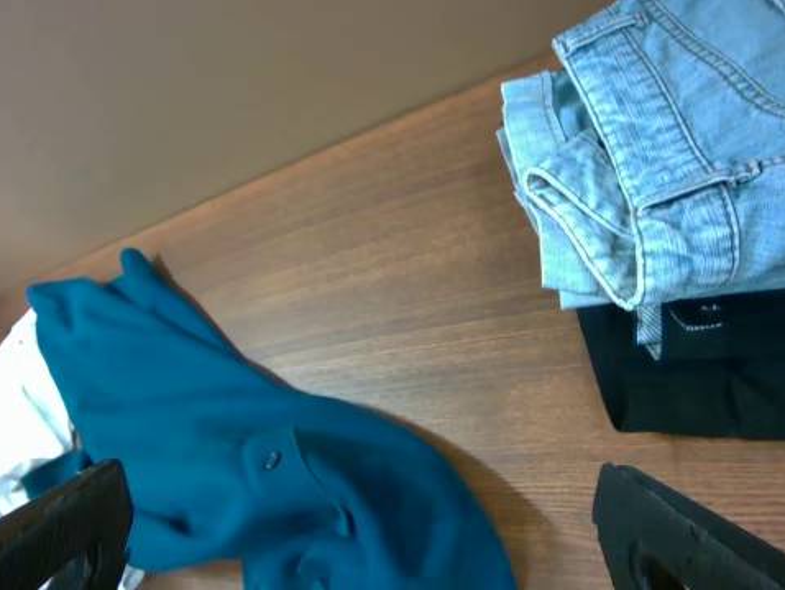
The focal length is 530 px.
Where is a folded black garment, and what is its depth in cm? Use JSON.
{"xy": [748, 368], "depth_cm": 26.3}
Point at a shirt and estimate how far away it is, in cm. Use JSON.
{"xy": [248, 451], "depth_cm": 32.9}
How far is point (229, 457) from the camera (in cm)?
33.8
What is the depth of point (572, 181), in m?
0.281
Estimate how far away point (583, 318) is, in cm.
33.3
